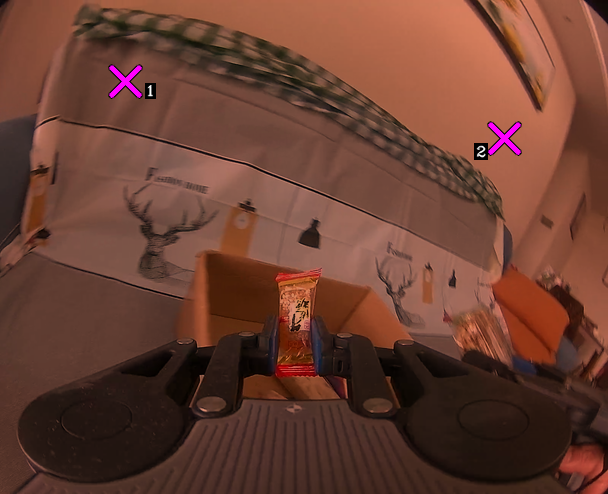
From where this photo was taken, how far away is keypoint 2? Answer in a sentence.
It's roughly 101.6 cm from the lens.
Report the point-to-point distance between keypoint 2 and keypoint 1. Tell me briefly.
Around 149.2 cm, point to point.
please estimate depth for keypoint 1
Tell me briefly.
38.3 cm, roughly.
